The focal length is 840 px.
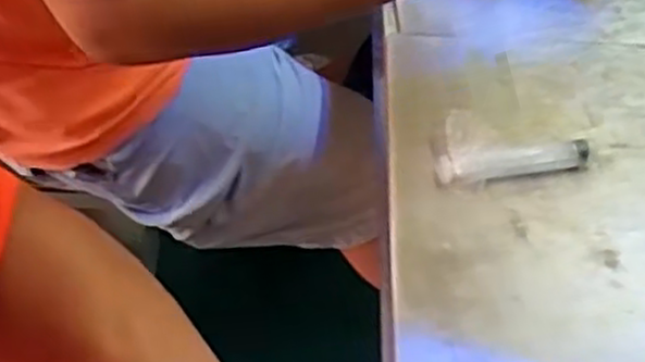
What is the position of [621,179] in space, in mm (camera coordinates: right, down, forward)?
(229, 0, 663)

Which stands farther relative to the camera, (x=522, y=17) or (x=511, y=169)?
(x=522, y=17)

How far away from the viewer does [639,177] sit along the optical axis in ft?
2.186

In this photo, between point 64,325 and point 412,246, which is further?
point 412,246

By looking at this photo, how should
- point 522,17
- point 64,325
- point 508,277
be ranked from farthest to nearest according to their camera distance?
point 522,17 > point 508,277 > point 64,325

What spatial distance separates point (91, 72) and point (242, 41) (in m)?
0.245

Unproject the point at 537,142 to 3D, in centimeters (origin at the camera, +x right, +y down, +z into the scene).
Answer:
(16.5, -2.9, 66.0)

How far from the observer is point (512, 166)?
2.139 feet

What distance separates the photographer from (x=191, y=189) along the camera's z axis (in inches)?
34.20

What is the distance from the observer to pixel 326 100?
36.91 inches

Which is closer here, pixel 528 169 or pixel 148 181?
pixel 528 169

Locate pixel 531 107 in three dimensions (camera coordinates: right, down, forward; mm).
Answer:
(166, -59, 688)

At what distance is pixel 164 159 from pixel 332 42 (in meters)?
0.381

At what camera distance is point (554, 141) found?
664 mm

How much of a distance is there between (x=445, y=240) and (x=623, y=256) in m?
0.131

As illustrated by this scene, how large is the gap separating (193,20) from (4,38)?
0.875ft

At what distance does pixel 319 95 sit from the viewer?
3.076 feet

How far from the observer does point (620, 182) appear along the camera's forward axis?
0.661 metres

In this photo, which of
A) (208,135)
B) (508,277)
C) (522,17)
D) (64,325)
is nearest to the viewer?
(64,325)

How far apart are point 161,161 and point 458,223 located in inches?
13.71

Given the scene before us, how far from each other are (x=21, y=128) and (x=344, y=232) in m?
0.385

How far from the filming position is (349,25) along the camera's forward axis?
1118mm

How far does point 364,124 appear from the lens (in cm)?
93.7
